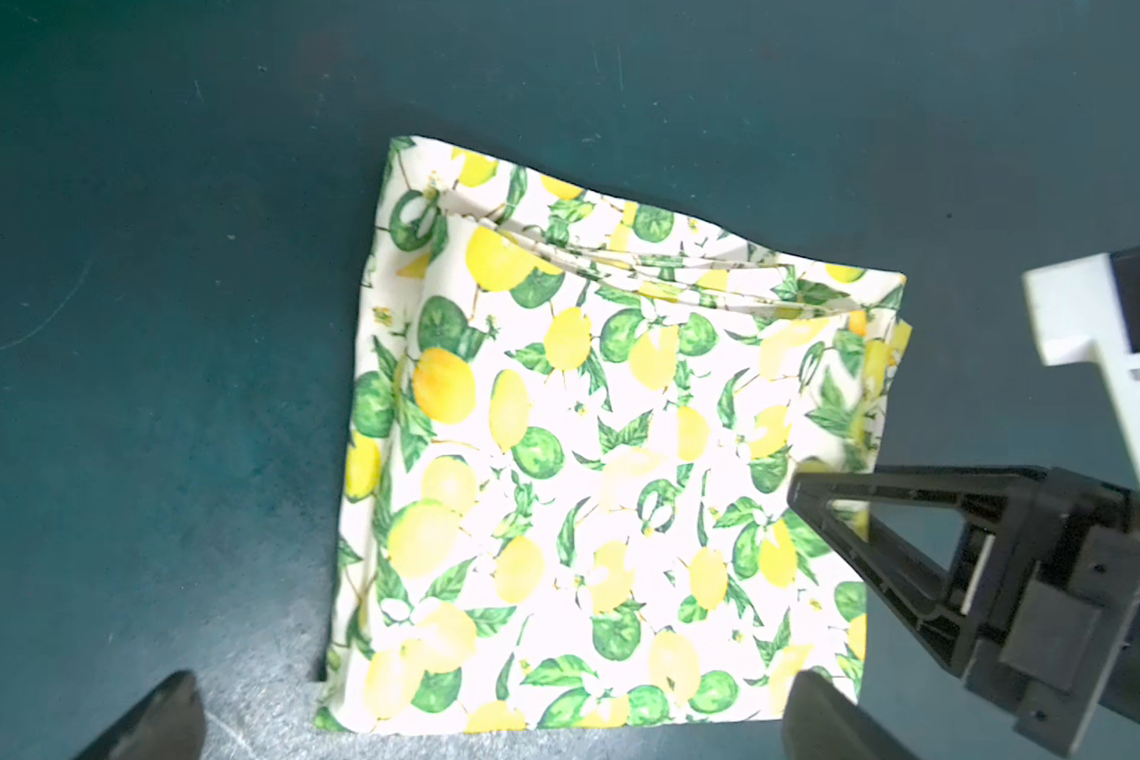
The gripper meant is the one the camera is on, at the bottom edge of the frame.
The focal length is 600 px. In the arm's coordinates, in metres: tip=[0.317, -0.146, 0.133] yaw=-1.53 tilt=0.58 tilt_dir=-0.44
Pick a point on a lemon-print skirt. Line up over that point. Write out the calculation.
Lemon-print skirt: at (609, 365)
Where the gripper would land: (391, 556)
Offset right in the picture ~ 0.079 m
Offset up in the picture ~ 0.060 m
Picture right, in the arm's axes = (cos(yaw), sin(yaw)) = (cos(-1.53), sin(-1.53)) = (0.041, -0.999)
Picture up, in the arm's axes = (-sin(yaw), cos(yaw)) = (0.999, 0.041)
Move = offset right * picture right + offset up * picture up = 0.079 * (0.041, -0.999) + 0.060 * (0.999, 0.041) = (0.063, -0.076) m
Goal = tip + move = (0.317, -0.146) + (0.063, -0.076) = (0.380, -0.222) m
Distance to move = sqrt(0.063**2 + (-0.076)**2) = 0.099 m
Lined up before moving (within 0.02 m)? 0.099 >= 0.02, so no
